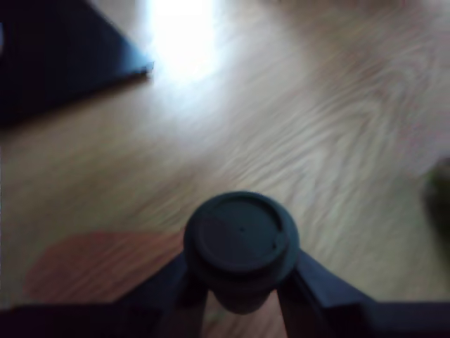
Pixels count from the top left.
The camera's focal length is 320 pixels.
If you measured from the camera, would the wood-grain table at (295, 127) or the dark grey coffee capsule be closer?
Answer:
The dark grey coffee capsule sits closer.
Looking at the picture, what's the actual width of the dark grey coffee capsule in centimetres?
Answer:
That'd be about 3.0 cm.
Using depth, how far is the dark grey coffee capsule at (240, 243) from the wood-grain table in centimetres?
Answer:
They're about 14.9 cm apart.
